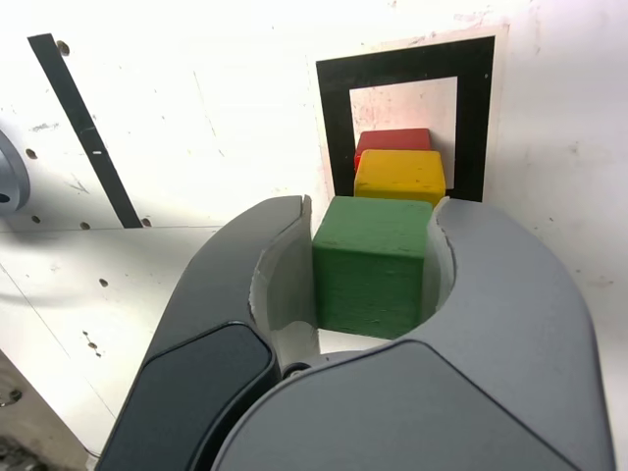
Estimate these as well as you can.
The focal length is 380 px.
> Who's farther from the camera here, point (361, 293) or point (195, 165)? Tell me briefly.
Point (195, 165) is the farther one.
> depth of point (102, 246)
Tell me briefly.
About 34.9 cm from the camera.
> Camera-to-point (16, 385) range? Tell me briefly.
215.8 cm from the camera.
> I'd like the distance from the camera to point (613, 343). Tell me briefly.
Point (613, 343) sits about 29.4 cm away.
